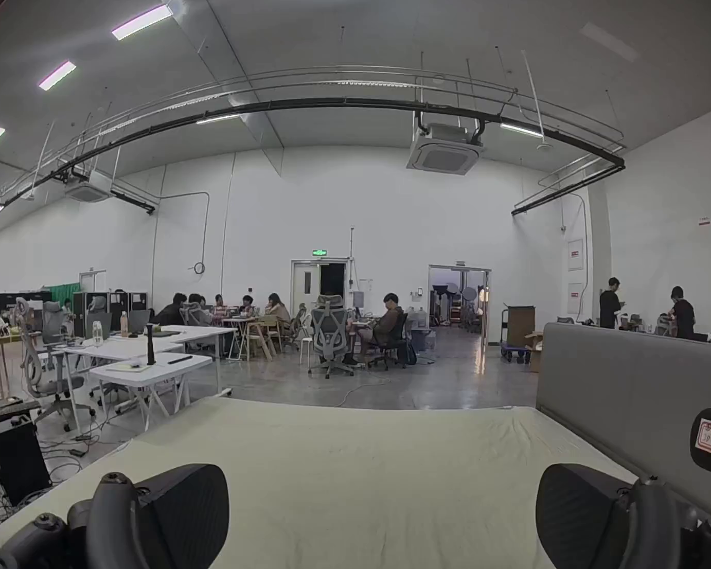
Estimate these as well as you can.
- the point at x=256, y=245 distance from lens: 758.0 cm
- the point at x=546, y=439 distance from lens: 98.2 cm
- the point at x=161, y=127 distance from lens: 354.2 cm
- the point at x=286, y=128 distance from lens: 680.8 cm
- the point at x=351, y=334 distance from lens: 439.1 cm
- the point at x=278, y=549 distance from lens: 47.9 cm
